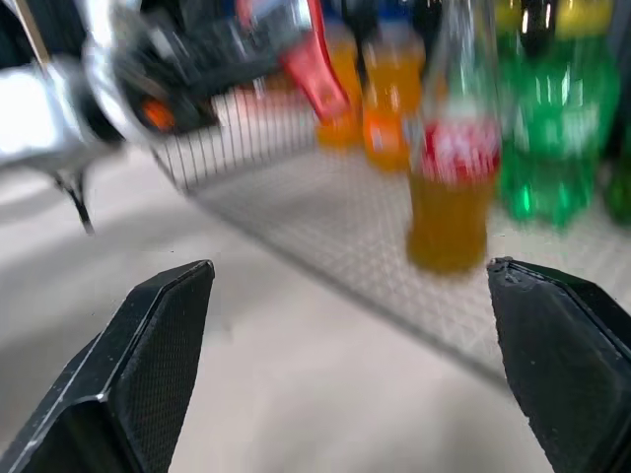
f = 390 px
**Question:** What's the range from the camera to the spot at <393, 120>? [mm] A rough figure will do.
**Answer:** 377 millimetres

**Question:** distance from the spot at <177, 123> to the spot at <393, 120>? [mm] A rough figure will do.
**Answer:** 237 millimetres

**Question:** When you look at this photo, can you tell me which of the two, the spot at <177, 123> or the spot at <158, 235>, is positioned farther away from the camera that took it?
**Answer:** the spot at <158, 235>

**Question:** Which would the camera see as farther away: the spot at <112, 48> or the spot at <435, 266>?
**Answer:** the spot at <435, 266>

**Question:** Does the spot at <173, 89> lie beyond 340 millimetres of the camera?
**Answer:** no

